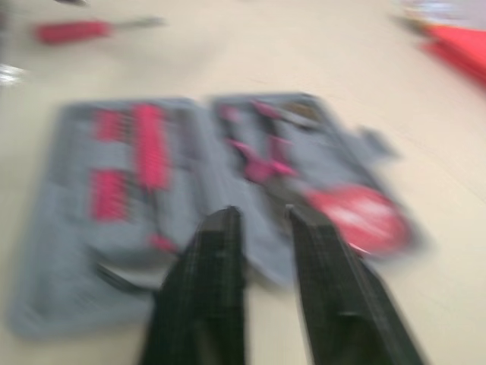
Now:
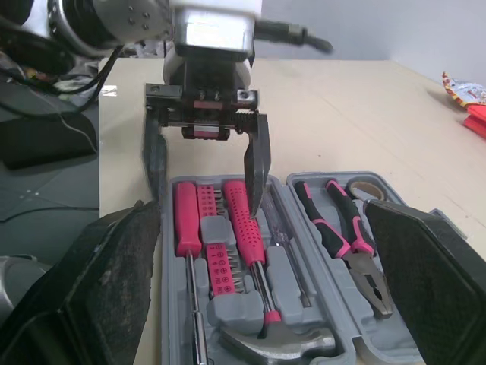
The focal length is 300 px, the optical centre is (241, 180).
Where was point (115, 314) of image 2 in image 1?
on the gripper
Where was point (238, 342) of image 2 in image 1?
[112, 273]
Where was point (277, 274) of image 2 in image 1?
[175, 200]
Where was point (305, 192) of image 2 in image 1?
[228, 116]
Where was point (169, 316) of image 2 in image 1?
[30, 249]
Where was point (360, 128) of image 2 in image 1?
[310, 55]
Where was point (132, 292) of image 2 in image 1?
on the gripper
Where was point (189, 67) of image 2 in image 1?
out of view
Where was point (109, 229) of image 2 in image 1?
on the gripper
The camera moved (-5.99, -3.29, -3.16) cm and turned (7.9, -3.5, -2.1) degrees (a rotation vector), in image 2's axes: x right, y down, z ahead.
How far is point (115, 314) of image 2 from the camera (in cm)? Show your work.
Same point in image 1: it moves with the camera, so can't triangulate
Depth by eye: about 6.3 cm
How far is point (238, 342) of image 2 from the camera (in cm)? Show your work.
Same point in image 1: (112, 273)
Lens distortion: small
Without the rotation = (112, 273) rotated by (-7.9, 3.5, 2.1) degrees = (123, 313)
Parallax in x = 123 - 238 = -115 px
Pixels from centre = 123 - 241 = -118 px
Depth = (focal length * move right - pixels from centre * move ahead) / parallax = (300 * (-5.99) - (-118) * (-3.16)) / (-115) = (-1797 - 372.88) / (-115) = -2169.88 / (-115) = 18.9 cm
